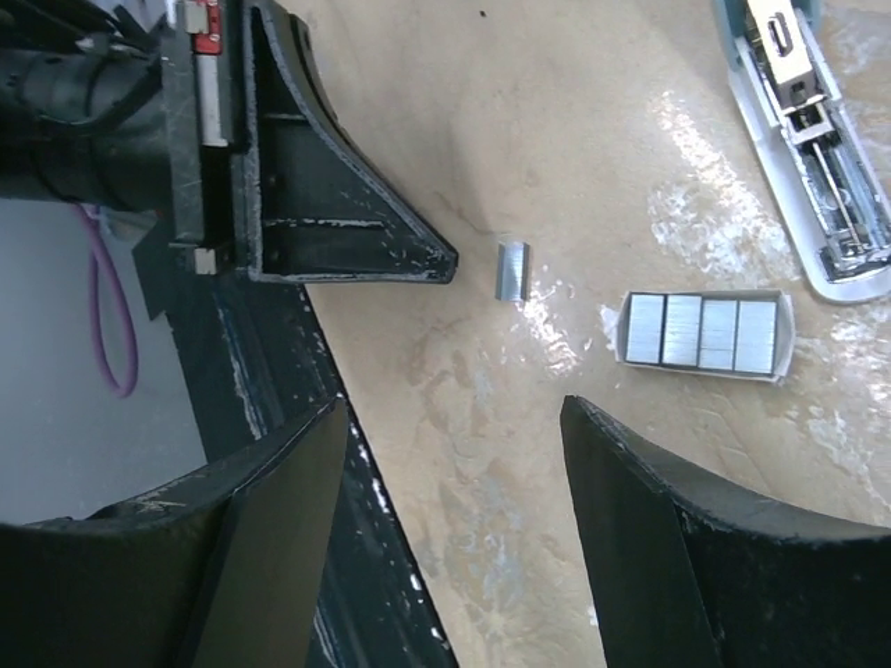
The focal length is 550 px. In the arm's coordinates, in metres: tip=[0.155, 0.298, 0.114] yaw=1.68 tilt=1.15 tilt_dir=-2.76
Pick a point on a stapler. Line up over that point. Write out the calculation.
Stapler: at (830, 195)
Going straight down, the gripper lands at: (571, 424)
Error right in the picture ≈ 0.101 m
Error up in the picture ≈ 0.073 m
Picture right, in the arm's axes = (cos(yaw), sin(yaw)) = (cos(1.68), sin(1.68)) = (-0.109, 0.994)
Picture up, in the arm's axes = (-sin(yaw), cos(yaw)) = (-0.994, -0.109)
Move = error right * picture right + error up * picture up = 0.101 * (-0.109, 0.994) + 0.073 * (-0.994, -0.109) = (-0.084, 0.092) m
Goal = tip + move = (0.155, 0.298) + (-0.084, 0.092) = (0.071, 0.390) m
Length of the move = sqrt((-0.084)^2 + 0.092^2) = 0.125 m
Lined up before moving (within 0.02 m)? 0.125 >= 0.02, so no
